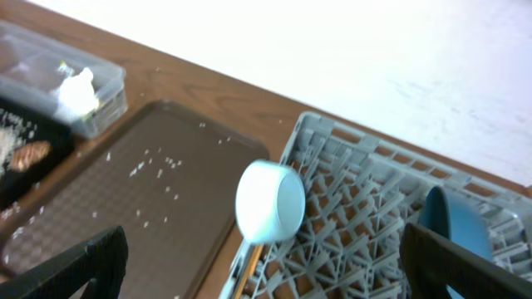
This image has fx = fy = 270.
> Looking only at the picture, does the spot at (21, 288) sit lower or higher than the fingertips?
lower
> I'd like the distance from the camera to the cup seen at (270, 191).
34.1 cm
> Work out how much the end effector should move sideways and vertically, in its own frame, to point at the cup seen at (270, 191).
0.8 cm right, 12.0 cm down
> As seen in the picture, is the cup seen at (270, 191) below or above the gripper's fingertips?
above
